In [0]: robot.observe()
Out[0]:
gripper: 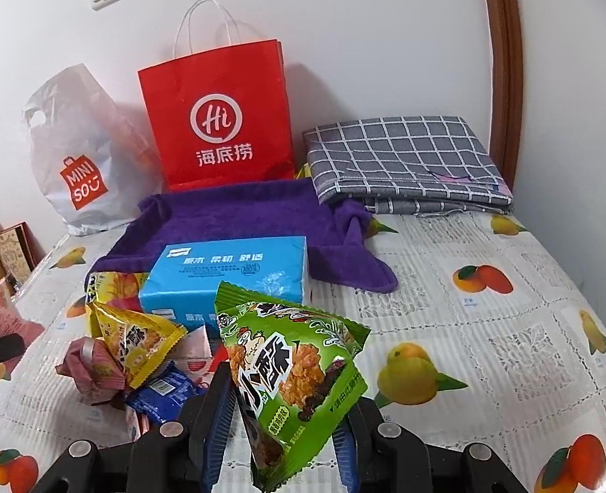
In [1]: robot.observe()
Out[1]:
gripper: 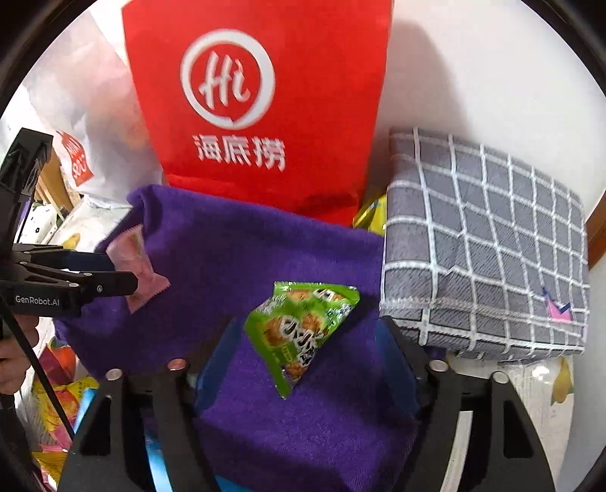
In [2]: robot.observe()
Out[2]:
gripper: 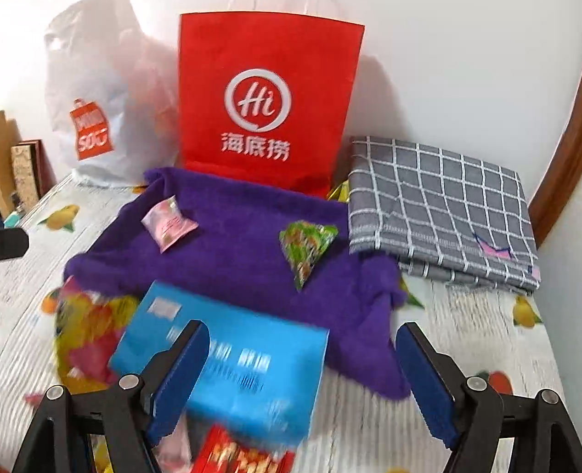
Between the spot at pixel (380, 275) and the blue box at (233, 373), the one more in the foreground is the blue box at (233, 373).
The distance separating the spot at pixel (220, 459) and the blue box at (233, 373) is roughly 7 cm.
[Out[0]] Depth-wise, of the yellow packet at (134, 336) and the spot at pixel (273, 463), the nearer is the spot at pixel (273, 463).
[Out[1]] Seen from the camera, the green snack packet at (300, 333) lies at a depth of 14 cm.
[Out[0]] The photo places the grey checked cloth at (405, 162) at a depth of 50 cm.
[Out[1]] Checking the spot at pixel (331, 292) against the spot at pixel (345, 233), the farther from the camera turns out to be the spot at pixel (345, 233).
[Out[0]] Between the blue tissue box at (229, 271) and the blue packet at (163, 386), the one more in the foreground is the blue packet.
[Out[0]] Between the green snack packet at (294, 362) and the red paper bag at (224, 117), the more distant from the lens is the red paper bag.
